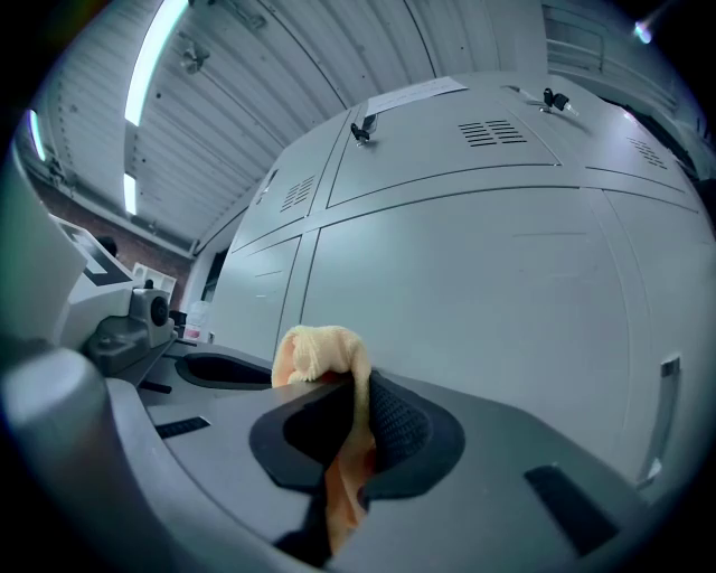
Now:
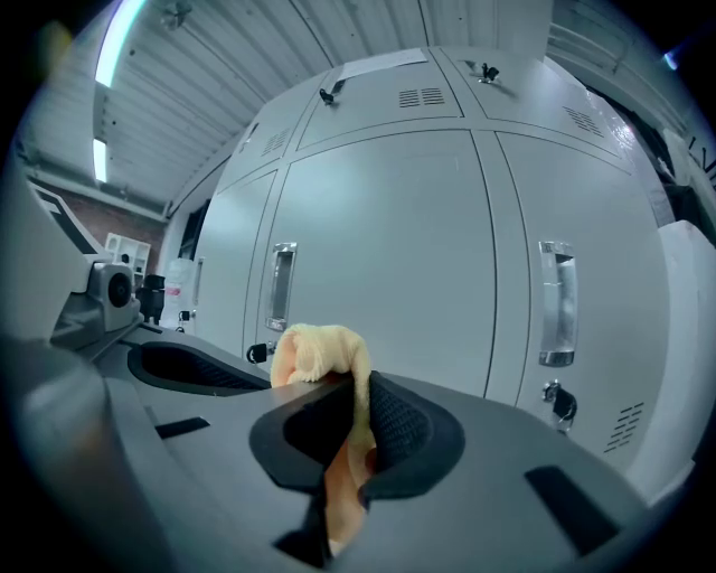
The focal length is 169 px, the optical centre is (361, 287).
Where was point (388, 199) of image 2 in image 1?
[509, 323]
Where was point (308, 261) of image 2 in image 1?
hidden
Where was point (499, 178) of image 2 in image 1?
[627, 273]
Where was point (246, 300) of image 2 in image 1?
hidden
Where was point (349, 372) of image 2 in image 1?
on the gripper
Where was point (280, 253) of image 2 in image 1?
hidden
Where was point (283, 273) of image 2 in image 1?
hidden
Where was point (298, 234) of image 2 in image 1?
hidden
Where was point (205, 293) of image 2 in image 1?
hidden
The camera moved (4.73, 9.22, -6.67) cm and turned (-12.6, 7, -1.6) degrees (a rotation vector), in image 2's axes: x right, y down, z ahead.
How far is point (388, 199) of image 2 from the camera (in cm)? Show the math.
In image 1: (509, 323)
Lens distortion: too large to triangulate
Estimated depth ≈ 15.8 cm
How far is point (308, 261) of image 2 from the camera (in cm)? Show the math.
In image 1: hidden, so can't triangulate
Estimated depth ≈ 18.3 cm
